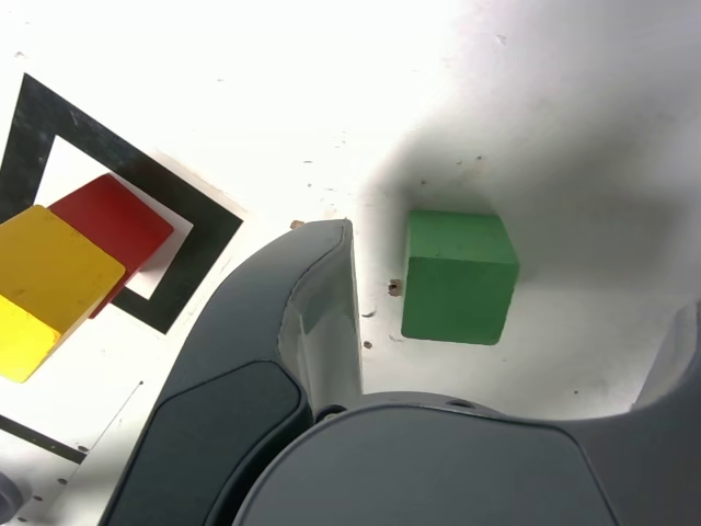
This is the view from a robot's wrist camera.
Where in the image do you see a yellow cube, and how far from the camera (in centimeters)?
column 49, row 281, 15 centimetres

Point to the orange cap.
There isn't an orange cap in this view.

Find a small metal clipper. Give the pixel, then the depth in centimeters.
I don't see the small metal clipper anywhere in the frame.

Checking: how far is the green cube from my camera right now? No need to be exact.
The estimated depth of the green cube from the camera is 16 centimetres.

